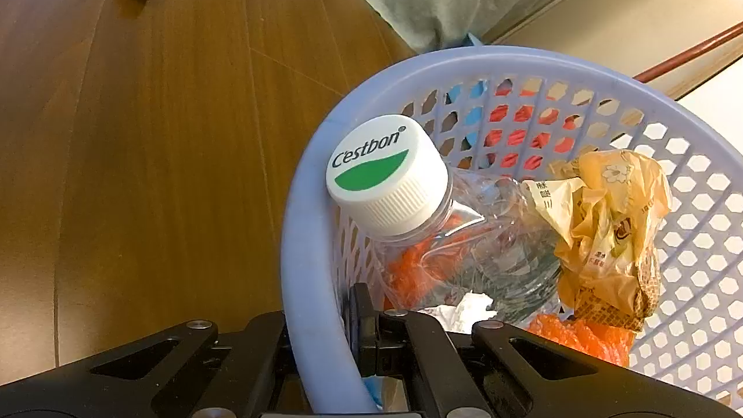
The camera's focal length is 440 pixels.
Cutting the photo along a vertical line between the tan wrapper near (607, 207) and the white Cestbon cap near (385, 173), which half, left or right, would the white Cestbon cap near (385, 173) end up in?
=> left
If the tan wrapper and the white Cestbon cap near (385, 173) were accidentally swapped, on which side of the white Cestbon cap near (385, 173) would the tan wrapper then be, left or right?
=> left
